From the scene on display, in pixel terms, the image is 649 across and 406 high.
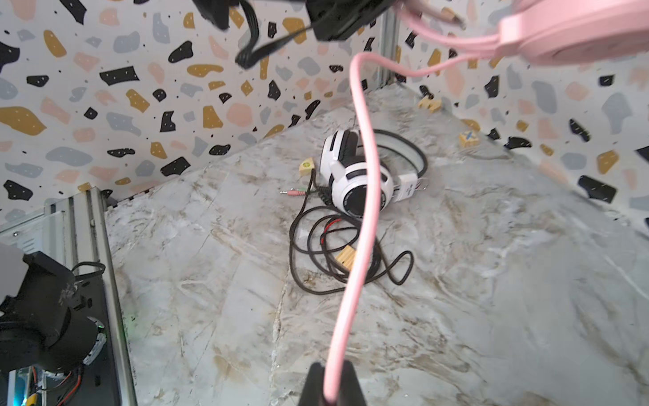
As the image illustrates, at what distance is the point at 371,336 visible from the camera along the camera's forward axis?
0.383 metres

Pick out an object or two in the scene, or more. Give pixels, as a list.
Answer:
- smooth pink cable (373, 182)

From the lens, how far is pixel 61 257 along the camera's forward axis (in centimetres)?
49.3

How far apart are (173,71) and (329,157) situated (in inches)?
13.34

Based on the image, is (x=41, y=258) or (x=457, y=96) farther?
(x=457, y=96)

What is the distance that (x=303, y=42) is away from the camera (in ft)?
2.184

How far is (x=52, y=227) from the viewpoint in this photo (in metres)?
0.536

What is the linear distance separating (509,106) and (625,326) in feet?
1.277

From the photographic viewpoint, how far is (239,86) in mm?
646

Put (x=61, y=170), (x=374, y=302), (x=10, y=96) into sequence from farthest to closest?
(x=61, y=170) → (x=10, y=96) → (x=374, y=302)

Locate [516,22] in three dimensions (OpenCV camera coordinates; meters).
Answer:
(0.127, -0.112, 0.196)

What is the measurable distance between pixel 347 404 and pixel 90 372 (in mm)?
444

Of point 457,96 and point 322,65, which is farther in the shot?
point 322,65

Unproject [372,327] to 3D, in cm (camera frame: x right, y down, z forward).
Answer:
(6.4, 15.3, 39.0)

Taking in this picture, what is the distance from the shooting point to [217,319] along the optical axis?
0.413 m

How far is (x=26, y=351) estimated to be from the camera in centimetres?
29.7

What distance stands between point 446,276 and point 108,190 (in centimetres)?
65.5

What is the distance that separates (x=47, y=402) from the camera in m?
0.353
